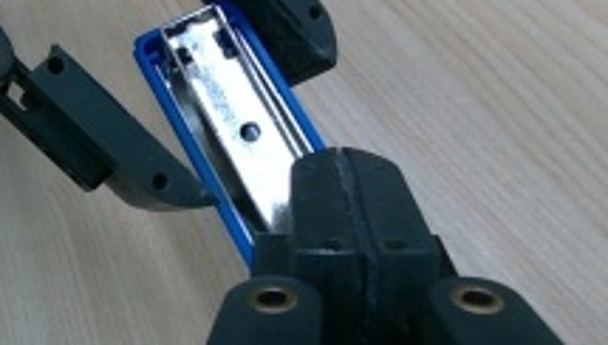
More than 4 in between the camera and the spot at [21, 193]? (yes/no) Yes
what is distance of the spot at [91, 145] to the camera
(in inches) I'd estimate 4.3 in.
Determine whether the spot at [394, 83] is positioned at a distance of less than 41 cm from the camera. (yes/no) Yes
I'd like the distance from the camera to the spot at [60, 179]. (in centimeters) 19.6 cm or so.
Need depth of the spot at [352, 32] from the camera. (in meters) Somewhere near 0.220 m.
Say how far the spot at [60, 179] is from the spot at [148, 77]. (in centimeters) That's roughly 8.5 cm.
